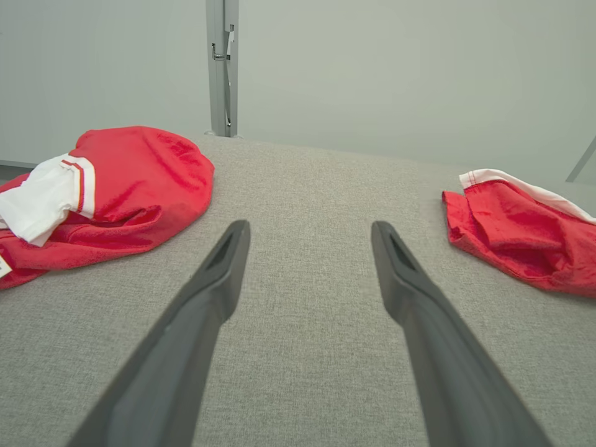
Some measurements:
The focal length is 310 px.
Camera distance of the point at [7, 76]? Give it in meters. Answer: about 0.668 meters
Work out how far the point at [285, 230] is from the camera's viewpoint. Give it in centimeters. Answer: about 29.0 centimeters
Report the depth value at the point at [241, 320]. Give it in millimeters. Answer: about 221 millimeters
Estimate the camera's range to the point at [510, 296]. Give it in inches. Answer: about 10.2 inches
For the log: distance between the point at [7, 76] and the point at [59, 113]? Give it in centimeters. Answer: about 13.4 centimeters
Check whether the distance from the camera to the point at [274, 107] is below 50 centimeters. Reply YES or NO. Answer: NO
